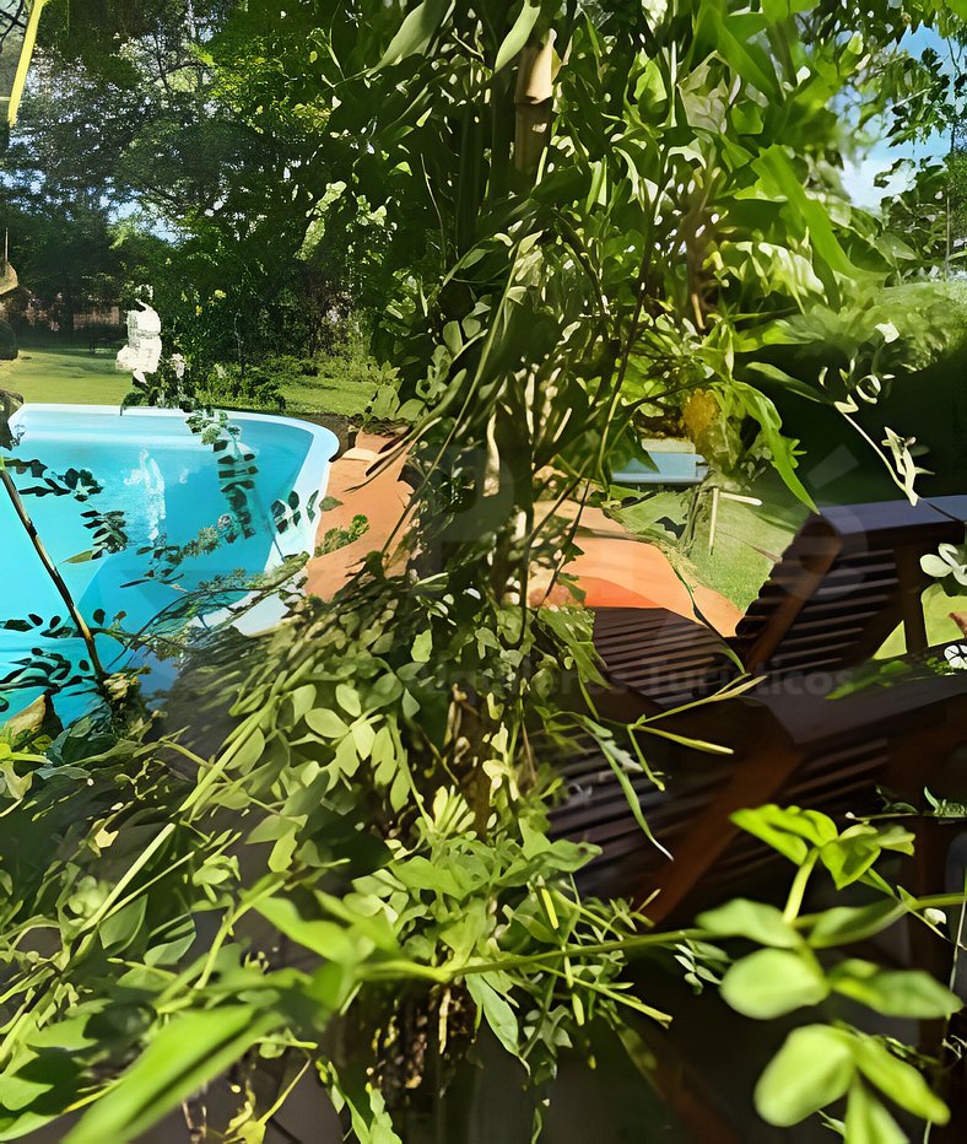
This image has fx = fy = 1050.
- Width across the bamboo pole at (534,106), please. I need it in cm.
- 7 centimeters
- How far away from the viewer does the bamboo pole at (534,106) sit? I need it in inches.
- 76 inches
